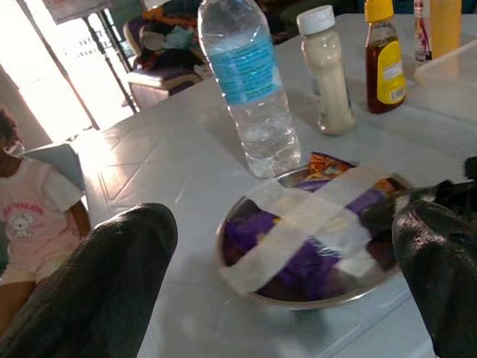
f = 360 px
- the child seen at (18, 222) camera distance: 102.7 cm
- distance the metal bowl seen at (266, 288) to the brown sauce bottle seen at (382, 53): 32.6 cm
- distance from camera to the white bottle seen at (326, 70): 39.7 cm
